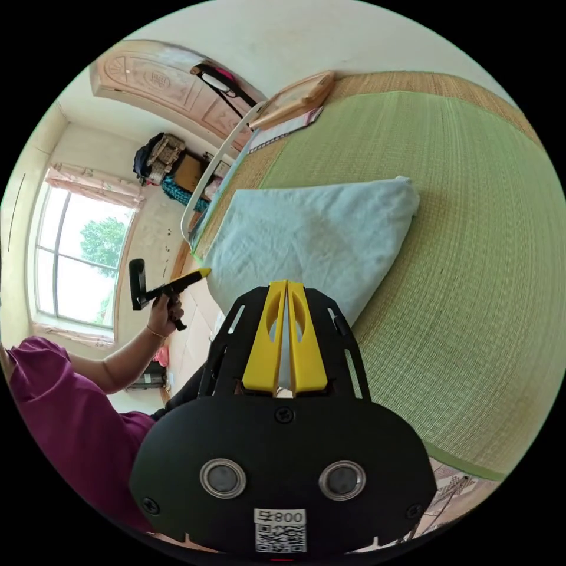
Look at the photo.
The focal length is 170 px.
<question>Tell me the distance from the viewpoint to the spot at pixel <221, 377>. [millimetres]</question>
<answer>60</answer>
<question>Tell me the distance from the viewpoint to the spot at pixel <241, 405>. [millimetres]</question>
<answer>46</answer>
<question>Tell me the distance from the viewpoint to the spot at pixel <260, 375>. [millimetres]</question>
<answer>62</answer>
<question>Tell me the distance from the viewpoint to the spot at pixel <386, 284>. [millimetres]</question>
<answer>217</answer>
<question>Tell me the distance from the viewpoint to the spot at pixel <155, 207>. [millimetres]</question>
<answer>2071</answer>
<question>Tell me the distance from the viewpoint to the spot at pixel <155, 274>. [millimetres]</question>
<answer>2590</answer>
